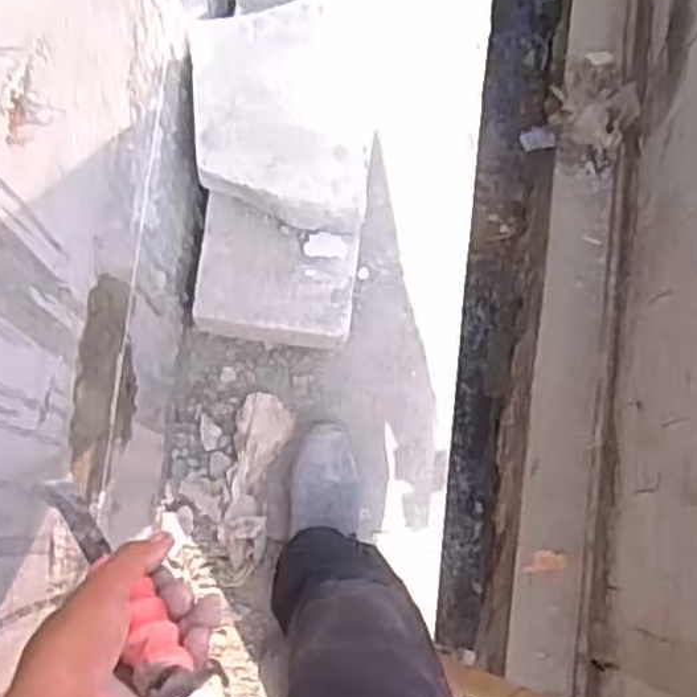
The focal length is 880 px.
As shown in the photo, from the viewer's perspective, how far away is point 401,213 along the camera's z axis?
1.309 metres

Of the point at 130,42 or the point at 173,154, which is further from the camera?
the point at 173,154

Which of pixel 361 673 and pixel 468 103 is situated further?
pixel 468 103

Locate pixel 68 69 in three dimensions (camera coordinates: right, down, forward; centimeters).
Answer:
(-21.2, -21.0, 66.7)

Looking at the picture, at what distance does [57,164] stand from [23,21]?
112 millimetres

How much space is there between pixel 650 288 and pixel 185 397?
5.966 ft

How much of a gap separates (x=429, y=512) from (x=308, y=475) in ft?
0.718

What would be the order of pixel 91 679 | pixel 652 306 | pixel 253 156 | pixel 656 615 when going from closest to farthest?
pixel 91 679 < pixel 253 156 < pixel 656 615 < pixel 652 306

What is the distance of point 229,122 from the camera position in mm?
1011

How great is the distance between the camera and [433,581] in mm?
1253

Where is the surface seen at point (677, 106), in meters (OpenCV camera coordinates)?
(0.950, -0.696, 2.586)

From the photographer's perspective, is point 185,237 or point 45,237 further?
point 185,237

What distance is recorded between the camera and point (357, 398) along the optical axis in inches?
49.87

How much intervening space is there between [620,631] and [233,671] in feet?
5.414

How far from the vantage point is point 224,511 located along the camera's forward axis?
1.156 meters

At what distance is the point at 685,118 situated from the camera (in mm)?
2515

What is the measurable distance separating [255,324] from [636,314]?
1.926 metres

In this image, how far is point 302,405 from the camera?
1251mm

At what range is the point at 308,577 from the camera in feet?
3.282

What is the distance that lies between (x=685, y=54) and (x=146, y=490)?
220.6cm

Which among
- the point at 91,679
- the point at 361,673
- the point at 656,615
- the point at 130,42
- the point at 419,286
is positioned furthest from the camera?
the point at 656,615

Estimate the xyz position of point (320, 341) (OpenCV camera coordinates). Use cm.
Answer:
(-3.5, -0.7, 109.6)

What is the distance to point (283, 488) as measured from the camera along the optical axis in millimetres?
1210
